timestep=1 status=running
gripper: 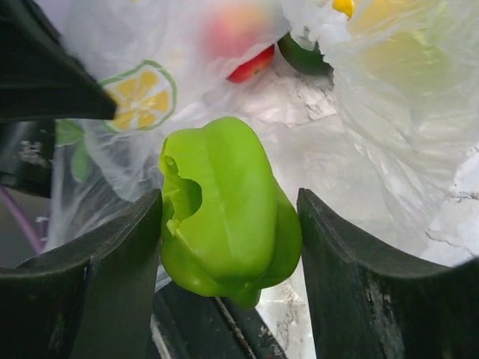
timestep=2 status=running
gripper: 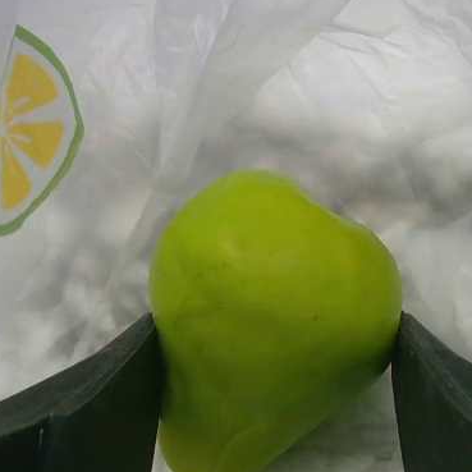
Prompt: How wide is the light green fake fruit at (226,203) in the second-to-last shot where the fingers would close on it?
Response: Roughly 5.1cm.

